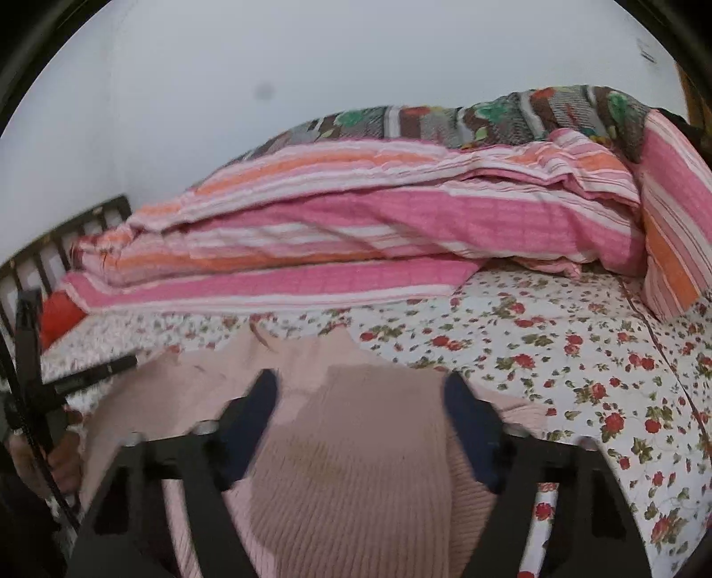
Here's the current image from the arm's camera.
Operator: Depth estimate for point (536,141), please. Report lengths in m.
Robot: Point (536,141) sits 0.337 meters from the camera.
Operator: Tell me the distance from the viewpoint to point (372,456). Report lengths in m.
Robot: As far as I can tell, point (372,456) is 0.148 meters from the camera.
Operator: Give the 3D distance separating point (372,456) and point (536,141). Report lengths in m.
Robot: A string stretched from point (372,456) to point (536,141) would measure 0.507 meters.
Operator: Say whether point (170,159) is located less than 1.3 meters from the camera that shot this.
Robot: yes
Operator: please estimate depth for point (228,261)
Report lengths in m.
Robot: The distance between the lens and point (228,261) is 0.452 meters.
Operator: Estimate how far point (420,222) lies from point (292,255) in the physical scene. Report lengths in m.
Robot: Between point (292,255) and point (420,222), the distance is 0.205 meters.
